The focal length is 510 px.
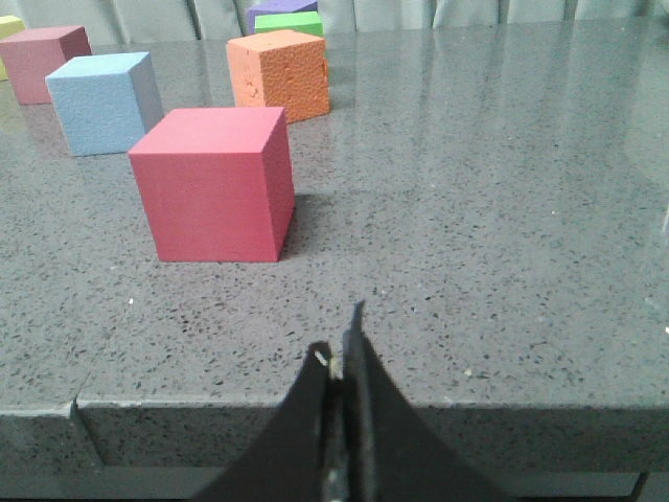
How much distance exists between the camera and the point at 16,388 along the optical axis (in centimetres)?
19.9

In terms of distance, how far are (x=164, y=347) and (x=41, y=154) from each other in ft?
0.904

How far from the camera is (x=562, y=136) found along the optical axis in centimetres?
37.1

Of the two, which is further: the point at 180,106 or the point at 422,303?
the point at 180,106

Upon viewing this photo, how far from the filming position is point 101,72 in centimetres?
37.1

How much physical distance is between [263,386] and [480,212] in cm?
16.0

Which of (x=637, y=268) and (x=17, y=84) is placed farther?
(x=17, y=84)

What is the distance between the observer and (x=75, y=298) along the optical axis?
0.802 ft

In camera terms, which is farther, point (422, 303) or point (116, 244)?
point (116, 244)

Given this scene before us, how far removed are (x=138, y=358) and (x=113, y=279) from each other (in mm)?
62

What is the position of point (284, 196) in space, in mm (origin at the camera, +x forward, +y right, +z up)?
(278, -25, 23)

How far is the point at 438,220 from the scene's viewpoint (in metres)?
0.284

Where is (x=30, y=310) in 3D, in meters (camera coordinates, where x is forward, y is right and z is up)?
(0.239, -0.138, -0.033)

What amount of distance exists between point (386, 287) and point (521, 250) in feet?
0.238

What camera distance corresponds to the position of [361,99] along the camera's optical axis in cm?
47.2

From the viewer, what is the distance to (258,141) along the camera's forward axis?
238mm

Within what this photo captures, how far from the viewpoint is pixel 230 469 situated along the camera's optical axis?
0.069 meters

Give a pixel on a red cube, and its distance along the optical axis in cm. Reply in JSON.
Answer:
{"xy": [216, 183], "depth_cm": 23.8}
